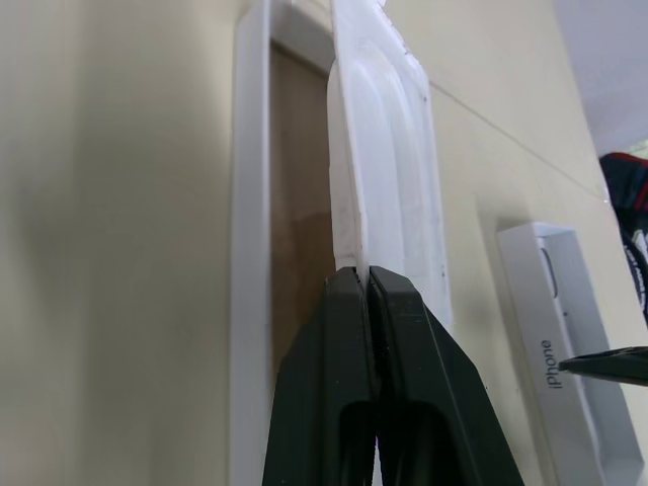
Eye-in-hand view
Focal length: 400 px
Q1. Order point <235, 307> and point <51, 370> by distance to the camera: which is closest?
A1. Point <51, 370>.

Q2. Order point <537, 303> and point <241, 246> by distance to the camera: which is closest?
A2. Point <241, 246>.

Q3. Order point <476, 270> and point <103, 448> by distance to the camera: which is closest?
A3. Point <103, 448>.

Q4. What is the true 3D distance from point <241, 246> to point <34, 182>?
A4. Roughly 2.3in in a straight line.

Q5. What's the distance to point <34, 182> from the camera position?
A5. Somewhere near 3.8in.

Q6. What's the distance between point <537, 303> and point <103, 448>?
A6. Approximately 10.2in.

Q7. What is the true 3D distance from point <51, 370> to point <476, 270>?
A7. Around 9.2in.

